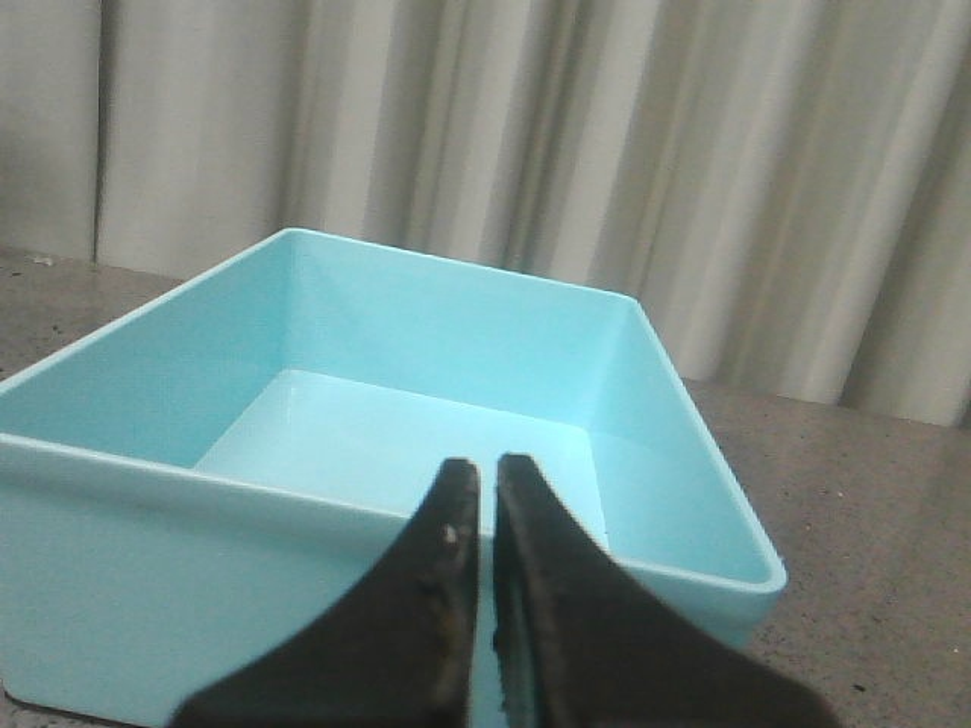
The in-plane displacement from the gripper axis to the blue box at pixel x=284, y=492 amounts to 5.5 centimeters to the left and 4.3 centimeters down.
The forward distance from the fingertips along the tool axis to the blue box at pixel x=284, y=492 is 8.4 centimeters.
